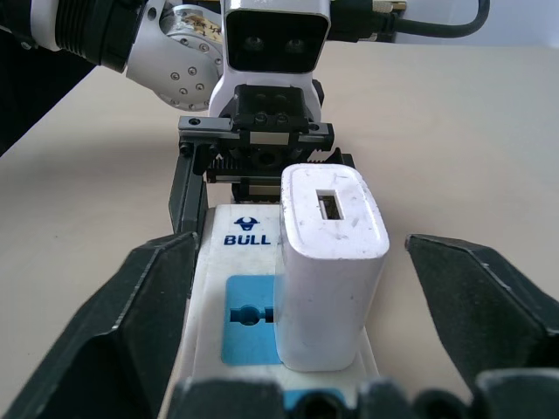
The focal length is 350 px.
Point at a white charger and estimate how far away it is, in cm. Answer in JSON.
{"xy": [330, 262], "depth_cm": 8.1}
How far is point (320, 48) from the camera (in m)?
0.149
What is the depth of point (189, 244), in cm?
10.2
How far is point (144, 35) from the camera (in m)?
0.199
